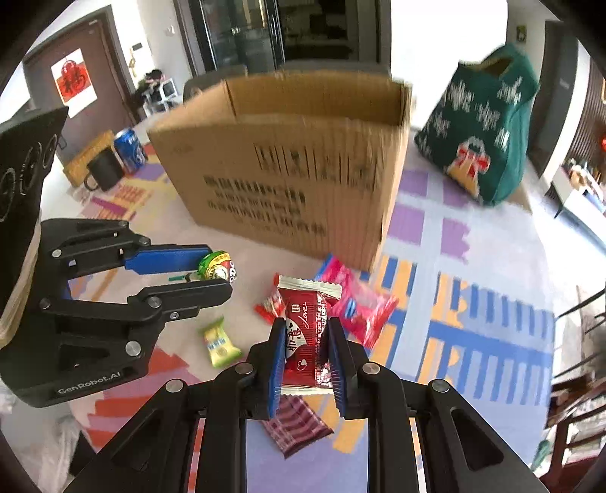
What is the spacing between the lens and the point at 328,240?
20.2 cm

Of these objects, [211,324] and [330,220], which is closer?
[330,220]

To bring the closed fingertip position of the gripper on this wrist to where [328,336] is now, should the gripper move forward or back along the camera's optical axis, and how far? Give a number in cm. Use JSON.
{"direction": "back", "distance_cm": 2.6}

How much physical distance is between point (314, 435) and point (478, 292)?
0.211 meters

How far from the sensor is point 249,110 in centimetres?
26.2

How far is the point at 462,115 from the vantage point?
0.205 meters

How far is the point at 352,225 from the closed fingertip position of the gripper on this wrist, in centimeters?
8.3

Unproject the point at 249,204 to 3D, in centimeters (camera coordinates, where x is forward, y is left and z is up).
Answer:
(20.1, 5.1, 5.1)

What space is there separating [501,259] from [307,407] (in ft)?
0.893

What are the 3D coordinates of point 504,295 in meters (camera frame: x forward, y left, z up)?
(0.190, -0.223, -0.039)

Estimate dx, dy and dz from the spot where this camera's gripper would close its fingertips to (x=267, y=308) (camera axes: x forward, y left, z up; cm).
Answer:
(7.5, 3.5, -0.6)

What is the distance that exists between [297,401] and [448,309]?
16.3cm

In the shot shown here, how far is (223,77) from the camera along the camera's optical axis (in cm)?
68.2

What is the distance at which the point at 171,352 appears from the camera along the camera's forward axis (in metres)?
0.196

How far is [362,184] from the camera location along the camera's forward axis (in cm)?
13.5

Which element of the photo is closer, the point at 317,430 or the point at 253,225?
the point at 317,430

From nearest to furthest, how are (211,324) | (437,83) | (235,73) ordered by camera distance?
(211,324), (235,73), (437,83)

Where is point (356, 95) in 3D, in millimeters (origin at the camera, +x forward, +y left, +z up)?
(201, -54, 177)

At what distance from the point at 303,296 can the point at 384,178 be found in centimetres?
8.2

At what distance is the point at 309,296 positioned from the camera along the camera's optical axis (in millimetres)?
112

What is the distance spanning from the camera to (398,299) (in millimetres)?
208

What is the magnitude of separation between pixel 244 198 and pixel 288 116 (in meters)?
0.142

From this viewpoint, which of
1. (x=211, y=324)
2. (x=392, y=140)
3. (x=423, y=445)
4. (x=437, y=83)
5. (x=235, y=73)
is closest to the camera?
(x=423, y=445)

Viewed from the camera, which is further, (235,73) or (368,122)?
(235,73)

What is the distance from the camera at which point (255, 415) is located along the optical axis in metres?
0.062

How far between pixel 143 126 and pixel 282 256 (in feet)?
3.386

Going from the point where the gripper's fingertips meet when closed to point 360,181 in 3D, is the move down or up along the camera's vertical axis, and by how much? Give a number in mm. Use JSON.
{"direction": "up", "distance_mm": 85}
